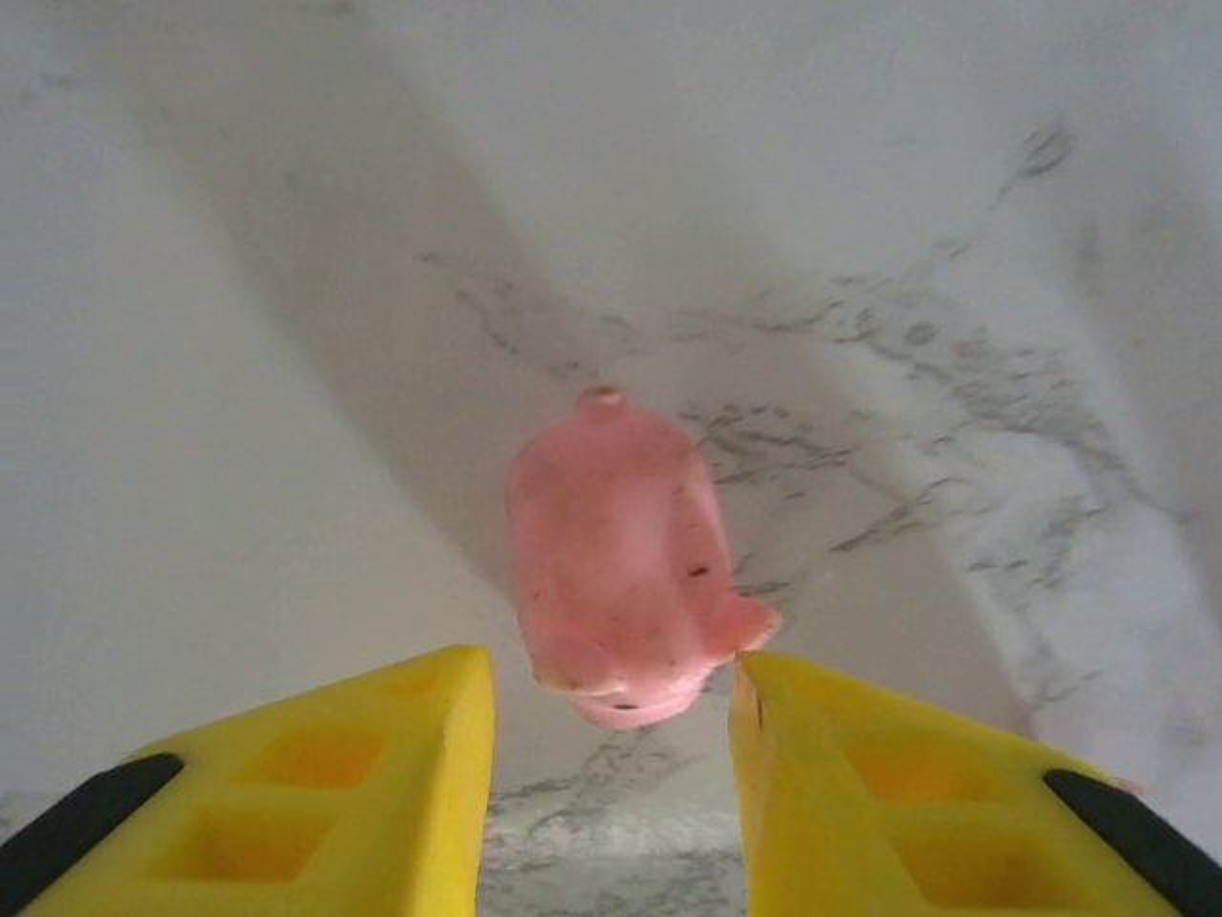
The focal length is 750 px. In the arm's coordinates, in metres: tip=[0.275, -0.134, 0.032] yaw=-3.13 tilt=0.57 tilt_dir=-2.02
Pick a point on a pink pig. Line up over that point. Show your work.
Pink pig: pixel (631, 610)
Spot straight below the gripper: (616, 688)
Error right in the picture ≈ 0.001 m
Error up in the picture ≈ 0.010 m
Picture right, in the arm's axes = (cos(yaw), sin(yaw)) = (cos(-3.13), sin(-3.13)) = (-1.000, -0.012)
Picture up, in the arm's axes = (-sin(yaw), cos(yaw)) = (0.012, -1.000)
Move = error right × picture right + error up × picture up = 0.001 × (-1.000, -0.012) + 0.010 × (0.012, -1.000) = (-0.001, -0.010) m
Target = tip + move = (0.275, -0.134) + (-0.001, -0.010) = (0.274, -0.144) m
Length of the move = √((-0.001)² + (-0.010)²) = 0.010 m
Already lined up (within 0.02 m)? 0.010 < 0.02, so yes
